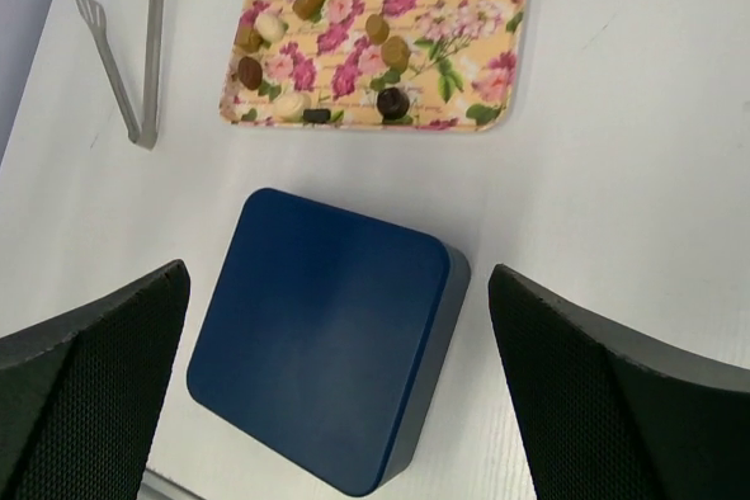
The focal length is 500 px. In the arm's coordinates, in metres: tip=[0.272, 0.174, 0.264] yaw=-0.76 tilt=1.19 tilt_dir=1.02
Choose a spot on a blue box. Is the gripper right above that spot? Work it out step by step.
Blue box: at (320, 353)
Spot straight below the gripper: (501, 320)
Error right in the picture ≈ -0.114 m
Error up in the picture ≈ -0.024 m
Picture right, in the arm's axes = (cos(yaw), sin(yaw)) = (cos(-0.76), sin(-0.76)) = (0.725, -0.689)
Picture up, in the arm's axes = (-sin(yaw), cos(yaw)) = (0.689, 0.725)
Move = error right · picture right + error up · picture up = -0.114 · (0.725, -0.689) + (-0.024) · (0.689, 0.725) = (-0.099, 0.061) m
Target = tip + move = (0.272, 0.174) + (-0.099, 0.061) = (0.173, 0.235) m
Length of the move = √((-0.099)² + 0.061²) = 0.116 m
Lined up (within 0.02 m)? 0.116 ≥ 0.02, so no
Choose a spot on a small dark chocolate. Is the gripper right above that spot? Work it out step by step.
Small dark chocolate: at (392, 102)
Spot straight below the gripper: (501, 320)
Error right in the picture ≈ -0.072 m
Error up in the picture ≈ 0.183 m
Picture right, in the arm's axes = (cos(yaw), sin(yaw)) = (cos(-0.76), sin(-0.76)) = (0.725, -0.689)
Picture up, in the arm's axes = (-sin(yaw), cos(yaw)) = (0.689, 0.725)
Move = error right · picture right + error up · picture up = -0.072 · (0.725, -0.689) + 0.183 · (0.689, 0.725) = (0.074, 0.182) m
Target = tip + move = (0.272, 0.174) + (0.074, 0.182) = (0.346, 0.356) m
Length of the move = √(0.074² + 0.182²) = 0.196 m
Lined up (within 0.02 m)? 0.196 ≥ 0.02, so no
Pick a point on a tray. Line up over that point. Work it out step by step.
Tray: at (454, 8)
Spot straight below the gripper: (501, 320)
Error right in the picture ≈ -0.017 m
Error up in the picture ≈ 0.266 m
Picture right, in the arm's axes = (cos(yaw), sin(yaw)) = (cos(-0.76), sin(-0.76)) = (0.725, -0.689)
Picture up, in the arm's axes = (-sin(yaw), cos(yaw)) = (0.689, 0.725)
Move = error right · picture right + error up · picture up = -0.017 · (0.725, -0.689) + 0.266 · (0.689, 0.725) = (0.171, 0.205) m
Target = tip + move = (0.272, 0.174) + (0.171, 0.205) = (0.443, 0.379) m
Length of the move = √(0.171² + 0.205²) = 0.267 m
Lined up to begin with (within 0.02 m)? 0.267 ≥ 0.02, so no
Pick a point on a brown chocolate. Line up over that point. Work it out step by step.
Brown chocolate: at (309, 4)
Spot straight below the gripper: (501, 320)
Error right in the picture ≈ -0.158 m
Error up in the picture ≈ 0.310 m
Picture right, in the arm's axes = (cos(yaw), sin(yaw)) = (cos(-0.76), sin(-0.76)) = (0.725, -0.689)
Picture up, in the arm's axes = (-sin(yaw), cos(yaw)) = (0.689, 0.725)
Move = error right · picture right + error up · picture up = -0.158 · (0.725, -0.689) + 0.310 · (0.689, 0.725) = (0.099, 0.334) m
Target = tip + move = (0.272, 0.174) + (0.099, 0.334) = (0.371, 0.508) m
Length of the move = √(0.099² + 0.334²) = 0.348 m
Lined up to begin with (within 0.02 m)? 0.348 ≥ 0.02, so no
